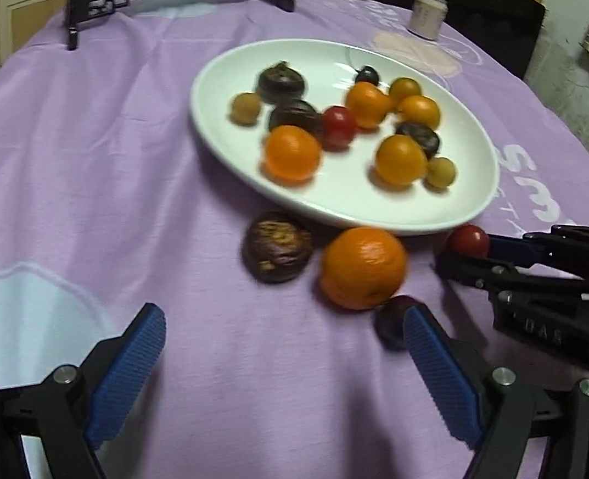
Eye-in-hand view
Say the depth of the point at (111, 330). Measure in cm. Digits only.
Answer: 14.2
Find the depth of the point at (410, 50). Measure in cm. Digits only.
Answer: 45.5
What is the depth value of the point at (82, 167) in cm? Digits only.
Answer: 20.4
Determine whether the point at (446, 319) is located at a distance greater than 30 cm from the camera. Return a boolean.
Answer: False
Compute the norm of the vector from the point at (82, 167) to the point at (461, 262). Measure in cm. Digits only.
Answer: 26.1
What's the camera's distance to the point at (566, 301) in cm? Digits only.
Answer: 10.9
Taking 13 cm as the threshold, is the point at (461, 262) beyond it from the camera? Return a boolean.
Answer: True
